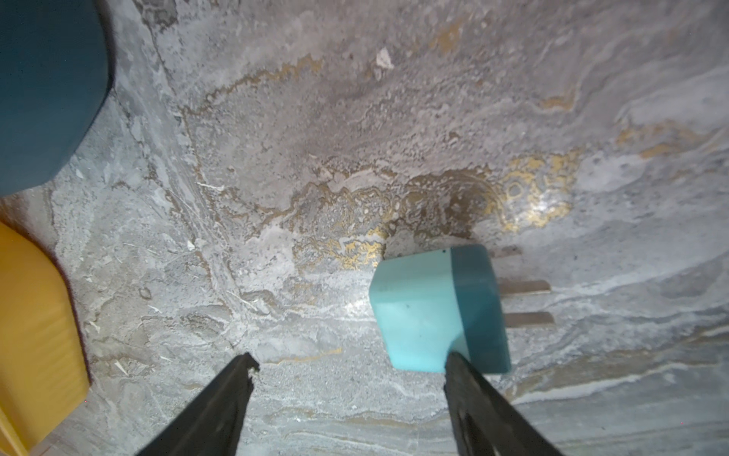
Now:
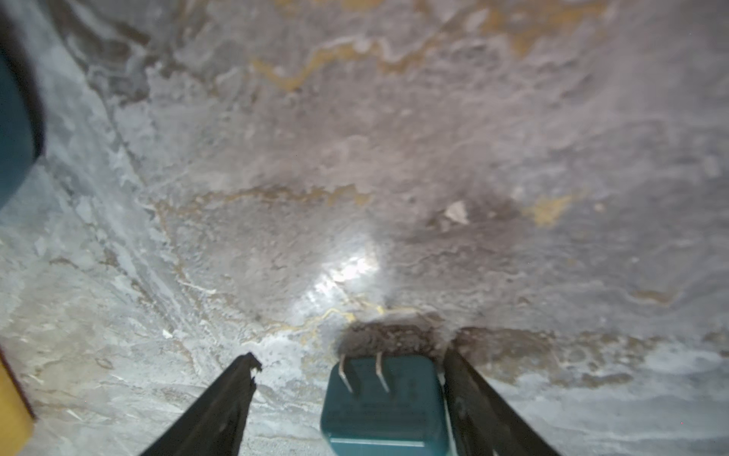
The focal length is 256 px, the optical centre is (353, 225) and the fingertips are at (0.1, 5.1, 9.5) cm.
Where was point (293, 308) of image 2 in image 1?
[280, 191]
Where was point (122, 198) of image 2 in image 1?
[160, 111]
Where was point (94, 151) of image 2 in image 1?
[144, 74]
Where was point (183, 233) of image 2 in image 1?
[199, 133]
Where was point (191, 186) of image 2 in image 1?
[204, 87]
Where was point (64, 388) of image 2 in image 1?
[114, 333]
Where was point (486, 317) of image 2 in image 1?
[428, 162]
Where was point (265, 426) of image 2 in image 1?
[271, 347]
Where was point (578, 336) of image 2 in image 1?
[509, 165]
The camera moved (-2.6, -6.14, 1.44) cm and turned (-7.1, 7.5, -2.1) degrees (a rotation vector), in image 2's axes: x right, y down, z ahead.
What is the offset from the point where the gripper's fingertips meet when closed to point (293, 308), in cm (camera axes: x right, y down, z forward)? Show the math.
In image 1: (280, 191)
Lens distortion: small
Corrected for the turn = (280, 191) rotated by (7.1, -7.5, 2.1) degrees = (242, 152)
Disparity in y = 152 − 308 = -156 px
Pixels from centre = 152 − 225 = -73 px
Depth = (focal length × move down − pixels from centre × move ahead) ÷ disparity = (256 × (-6.14) − (-73) × 1.44) ÷ (-156) = (-1571.84 − (-105.12)) ÷ (-156) = -1466.72 ÷ (-156) = 9.4 cm
Right of the camera ≈ -2.2 cm
Down from the camera ≈ 2.8 cm
From the fingertips = (right, down, depth) − fingertips = (-2.2, 2.8, 9.4) − (0.1, 5.1, 9.5) = (-2.3, -2.3, -0.1) cm
Between the fingers? no
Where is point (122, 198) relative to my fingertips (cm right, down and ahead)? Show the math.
In image 1: (160, 111)
Lens distortion: small
Corrected for the turn = (160, 111) rotated by (7.1, -7.5, 2.1) degrees = (89, 43)
Disparity in y = 43 − 198 = -155 px
Pixels from centre = 43 − 225 = -182 px
Depth = (focal length × move down − pixels from centre × move ahead) ÷ disparity = (256 × (-6.14) − (-182) × 1.44) ÷ (-155) = (-1571.84 − (-262.08)) ÷ (-155) = -1309.76 ÷ (-155) = 8.5 cm
Right of the camera = (x − centre x) × depth ÷ focal length = (122 − 353) × 8.5 ÷ 256 = -7.7 cm
Down from the camera = (y − centre y) × depth ÷ focal length = (198 − 225) × 8.5 ÷ 256 = -0.9 cm
From the fingertips = (right, down, depth) − fingertips = (-7.7, -0.9, 8.5) − (0.1, 5.1, 9.5) = (-7.8, -6.0, -1.0) cm
Between the fingers? no
